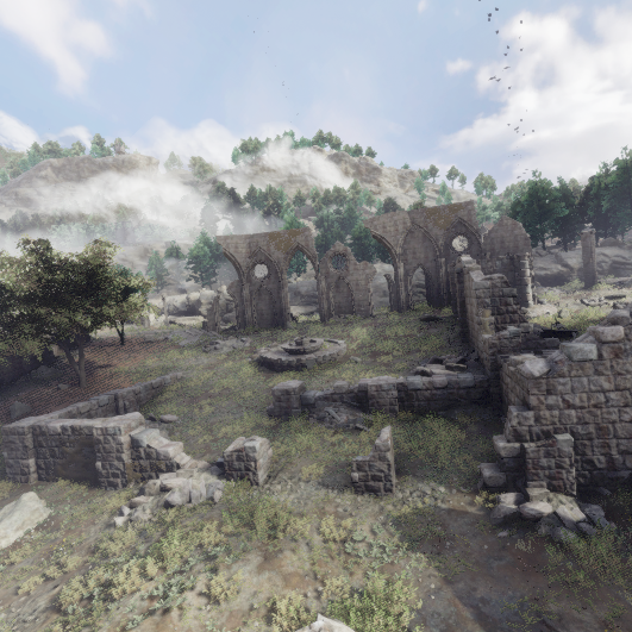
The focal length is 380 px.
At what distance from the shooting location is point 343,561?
10239mm

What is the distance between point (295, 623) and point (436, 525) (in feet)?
15.8

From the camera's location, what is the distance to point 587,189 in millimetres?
59231

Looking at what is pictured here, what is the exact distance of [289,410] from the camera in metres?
18.4

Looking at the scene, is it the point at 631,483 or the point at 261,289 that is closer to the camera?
the point at 631,483

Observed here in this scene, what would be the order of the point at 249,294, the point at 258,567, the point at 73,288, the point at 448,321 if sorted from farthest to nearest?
1. the point at 249,294
2. the point at 448,321
3. the point at 73,288
4. the point at 258,567

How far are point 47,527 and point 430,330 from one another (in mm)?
24650

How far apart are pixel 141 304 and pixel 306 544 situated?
2208 centimetres

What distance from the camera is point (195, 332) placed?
3842cm

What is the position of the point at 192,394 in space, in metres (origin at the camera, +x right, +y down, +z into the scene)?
(-7.38, 4.71, 23.15)

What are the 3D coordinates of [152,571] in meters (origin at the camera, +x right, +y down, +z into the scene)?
(-3.89, 6.13, 9.33)

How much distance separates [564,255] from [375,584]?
48.5 meters

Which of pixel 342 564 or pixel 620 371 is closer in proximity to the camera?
pixel 342 564

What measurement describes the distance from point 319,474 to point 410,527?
3.72 m

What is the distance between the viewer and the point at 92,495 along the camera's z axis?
14892mm

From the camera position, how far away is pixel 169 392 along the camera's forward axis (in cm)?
2430

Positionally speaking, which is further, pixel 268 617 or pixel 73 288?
pixel 73 288

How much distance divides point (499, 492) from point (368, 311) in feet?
88.2

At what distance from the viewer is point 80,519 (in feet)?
44.4

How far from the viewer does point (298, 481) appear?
44.5 ft

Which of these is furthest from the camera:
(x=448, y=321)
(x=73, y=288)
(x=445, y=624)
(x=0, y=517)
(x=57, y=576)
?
(x=448, y=321)

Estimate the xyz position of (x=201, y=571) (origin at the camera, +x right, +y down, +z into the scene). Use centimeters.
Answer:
(-276, 623, 944)

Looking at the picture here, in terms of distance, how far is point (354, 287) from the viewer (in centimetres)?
3802
